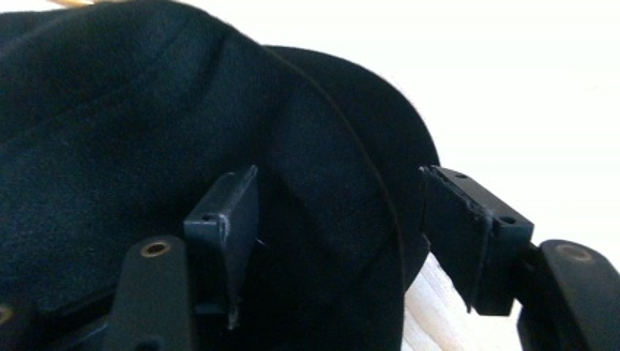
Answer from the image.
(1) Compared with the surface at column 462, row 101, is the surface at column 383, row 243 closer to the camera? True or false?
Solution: true
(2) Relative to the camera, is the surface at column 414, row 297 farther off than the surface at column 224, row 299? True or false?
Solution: true
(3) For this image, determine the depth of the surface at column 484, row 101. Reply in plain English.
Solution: Around 188 millimeters.
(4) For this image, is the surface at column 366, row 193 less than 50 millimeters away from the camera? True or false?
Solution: false
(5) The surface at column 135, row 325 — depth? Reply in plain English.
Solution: About 49 millimeters.
